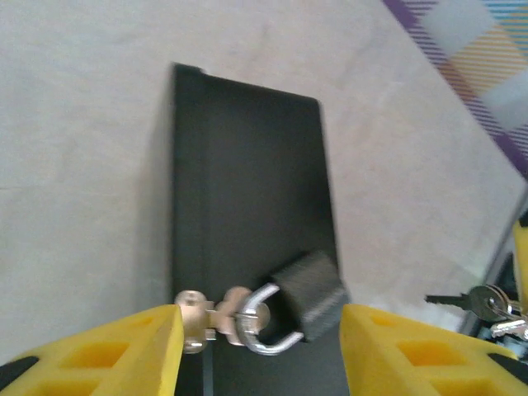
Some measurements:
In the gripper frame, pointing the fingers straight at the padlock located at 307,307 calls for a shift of 1.9cm to the right and 2.7cm down.
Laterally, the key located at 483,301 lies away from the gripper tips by 10.1cm to the right.
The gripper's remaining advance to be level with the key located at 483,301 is 4.2cm.
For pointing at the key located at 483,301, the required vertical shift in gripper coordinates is down.
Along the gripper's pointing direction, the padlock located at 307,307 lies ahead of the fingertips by 3.3cm.
